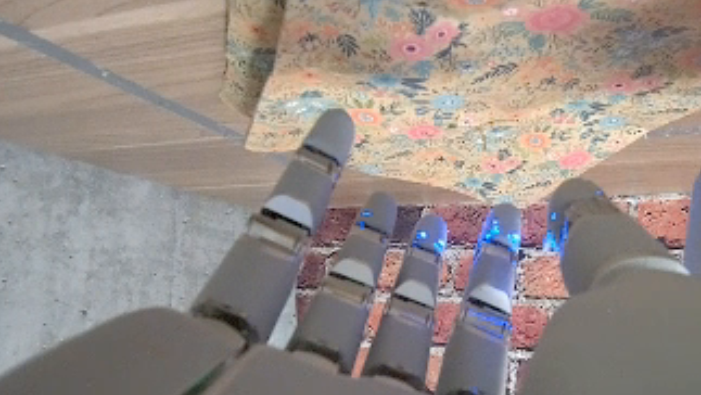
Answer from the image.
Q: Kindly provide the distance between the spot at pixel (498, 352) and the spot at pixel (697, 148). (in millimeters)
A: 408
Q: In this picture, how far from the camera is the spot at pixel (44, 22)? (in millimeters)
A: 294
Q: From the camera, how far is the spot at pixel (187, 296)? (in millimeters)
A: 713
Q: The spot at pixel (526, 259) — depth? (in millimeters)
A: 660
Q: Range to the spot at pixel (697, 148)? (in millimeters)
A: 408
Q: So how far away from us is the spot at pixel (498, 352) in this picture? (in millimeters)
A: 125
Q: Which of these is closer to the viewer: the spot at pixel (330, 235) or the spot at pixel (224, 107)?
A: spot at pixel (224, 107)
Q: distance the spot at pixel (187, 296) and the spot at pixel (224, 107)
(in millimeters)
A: 391
